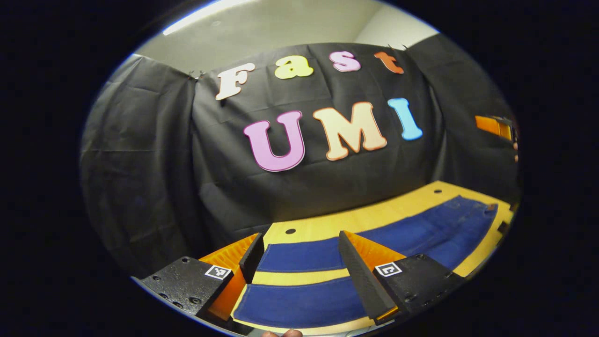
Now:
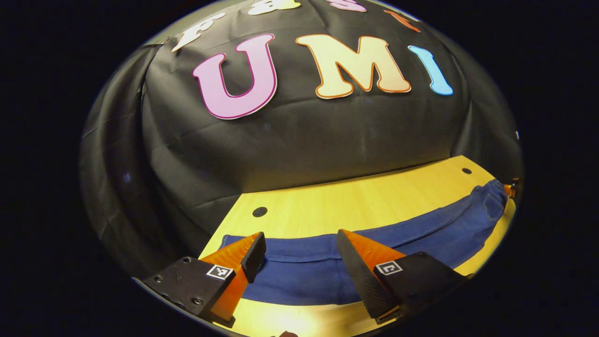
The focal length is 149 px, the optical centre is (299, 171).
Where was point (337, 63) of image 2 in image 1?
[338, 134]
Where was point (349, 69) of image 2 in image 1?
[345, 137]
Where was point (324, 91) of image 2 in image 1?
[331, 155]
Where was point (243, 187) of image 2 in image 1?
[274, 218]
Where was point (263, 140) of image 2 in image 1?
[294, 185]
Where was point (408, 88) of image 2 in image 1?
[384, 143]
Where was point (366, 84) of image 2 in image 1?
[356, 146]
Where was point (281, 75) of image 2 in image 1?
[306, 144]
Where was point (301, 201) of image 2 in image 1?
[318, 224]
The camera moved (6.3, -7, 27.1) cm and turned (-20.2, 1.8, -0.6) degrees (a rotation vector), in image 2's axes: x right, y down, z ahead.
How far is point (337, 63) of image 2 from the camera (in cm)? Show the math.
Same point in image 1: (338, 134)
Lens distortion: too large to triangulate
Depth: about 31.1 cm
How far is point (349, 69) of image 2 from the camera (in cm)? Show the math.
Same point in image 1: (345, 137)
Lens distortion: too large to triangulate
Depth: about 31.6 cm
